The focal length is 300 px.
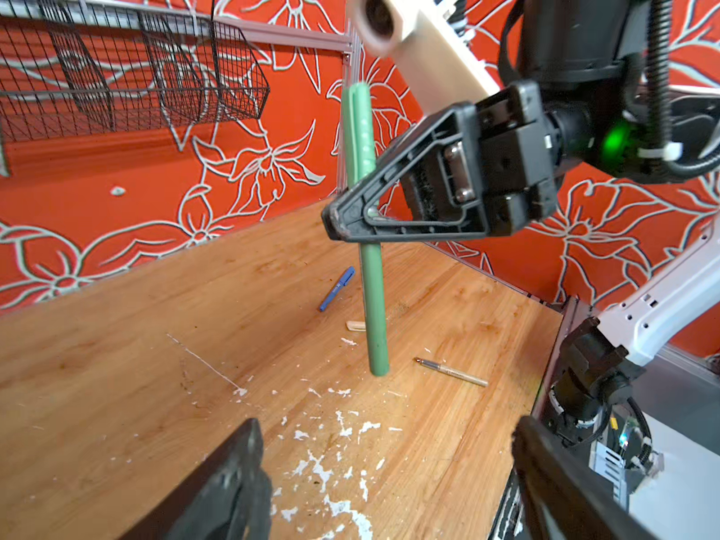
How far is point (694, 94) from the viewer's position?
0.185 meters

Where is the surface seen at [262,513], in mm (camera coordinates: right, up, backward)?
(-31, -73, -103)

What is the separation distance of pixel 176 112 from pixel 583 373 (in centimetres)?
74.8

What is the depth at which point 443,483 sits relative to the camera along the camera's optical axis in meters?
0.377

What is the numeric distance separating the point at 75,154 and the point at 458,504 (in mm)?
742

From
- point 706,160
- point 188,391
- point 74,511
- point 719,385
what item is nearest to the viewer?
point 706,160

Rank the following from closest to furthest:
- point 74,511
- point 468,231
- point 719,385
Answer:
1. point 468,231
2. point 74,511
3. point 719,385

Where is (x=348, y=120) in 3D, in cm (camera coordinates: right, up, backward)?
(-0.5, 6.8, -14.7)

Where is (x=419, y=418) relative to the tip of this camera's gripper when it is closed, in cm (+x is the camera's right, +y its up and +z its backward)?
(8.0, -15.2, -34.4)

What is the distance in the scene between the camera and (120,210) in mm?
608

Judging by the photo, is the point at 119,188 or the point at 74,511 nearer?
the point at 74,511

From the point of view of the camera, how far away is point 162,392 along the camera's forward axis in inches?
17.64

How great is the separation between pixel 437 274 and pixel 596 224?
34.9cm

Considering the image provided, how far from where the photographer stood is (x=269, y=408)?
1.441 ft

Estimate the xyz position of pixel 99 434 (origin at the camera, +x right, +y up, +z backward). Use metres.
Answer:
(-0.312, -0.185, -0.404)

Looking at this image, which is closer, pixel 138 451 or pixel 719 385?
pixel 138 451

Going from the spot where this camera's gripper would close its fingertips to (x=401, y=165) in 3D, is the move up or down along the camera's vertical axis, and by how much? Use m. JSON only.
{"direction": "up", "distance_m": 0.096}

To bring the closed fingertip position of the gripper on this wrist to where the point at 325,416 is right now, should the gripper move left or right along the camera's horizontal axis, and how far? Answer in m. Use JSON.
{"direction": "left", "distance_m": 0.054}

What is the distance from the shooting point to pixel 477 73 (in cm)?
15.5

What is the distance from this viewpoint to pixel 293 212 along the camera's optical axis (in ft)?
2.849

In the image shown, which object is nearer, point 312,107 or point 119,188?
point 119,188

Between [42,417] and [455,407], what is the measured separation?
21.01 inches

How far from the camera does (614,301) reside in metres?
0.634

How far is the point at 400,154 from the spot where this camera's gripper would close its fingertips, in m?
0.112

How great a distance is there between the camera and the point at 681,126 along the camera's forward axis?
17.3 cm

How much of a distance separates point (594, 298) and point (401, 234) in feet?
2.406

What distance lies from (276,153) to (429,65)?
704 mm
